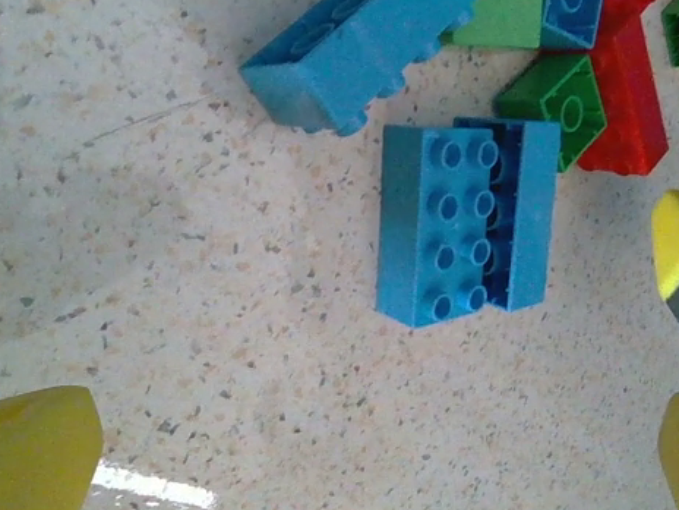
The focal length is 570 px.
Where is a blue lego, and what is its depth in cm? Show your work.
Pixel: (466, 222)
Edges: (433, 322), (441, 129)
Apparent size = √((441 − 433)² + (322 − 129)²) = 193 px
Actual size ≈ 6.0 cm
Distance from the camera = focal length × actual size / apparent size = 570 × 6.0 / 193 = 17.7 cm
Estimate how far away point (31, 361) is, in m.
0.132
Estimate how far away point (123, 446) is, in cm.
14.9
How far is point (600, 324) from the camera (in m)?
0.290
